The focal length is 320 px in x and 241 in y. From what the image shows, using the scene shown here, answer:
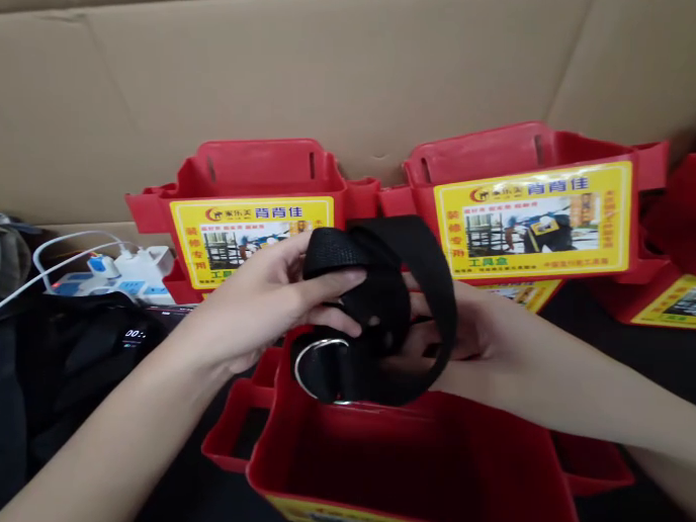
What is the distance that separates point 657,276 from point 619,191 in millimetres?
205

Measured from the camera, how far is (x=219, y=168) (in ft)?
1.020

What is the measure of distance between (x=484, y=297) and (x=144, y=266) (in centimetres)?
38.7

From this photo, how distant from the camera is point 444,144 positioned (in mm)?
334

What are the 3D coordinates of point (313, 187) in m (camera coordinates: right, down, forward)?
(-0.038, -0.107, 0.344)

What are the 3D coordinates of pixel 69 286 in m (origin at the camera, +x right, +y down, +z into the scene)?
(-0.395, 0.048, 0.426)

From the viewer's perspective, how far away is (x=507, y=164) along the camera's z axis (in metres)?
0.332

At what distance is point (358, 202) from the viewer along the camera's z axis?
0.284 metres

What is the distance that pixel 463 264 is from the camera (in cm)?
27.9

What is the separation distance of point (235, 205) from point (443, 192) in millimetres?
162

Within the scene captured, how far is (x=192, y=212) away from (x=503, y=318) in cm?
22.0

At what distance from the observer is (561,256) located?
26.6 cm

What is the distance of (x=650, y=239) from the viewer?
15.00 inches

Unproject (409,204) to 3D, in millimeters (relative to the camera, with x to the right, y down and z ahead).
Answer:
(51, -64, 274)

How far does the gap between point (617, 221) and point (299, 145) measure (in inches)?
10.79

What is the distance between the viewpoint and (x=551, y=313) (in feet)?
1.615

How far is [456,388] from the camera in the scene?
151mm

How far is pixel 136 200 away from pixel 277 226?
114 mm
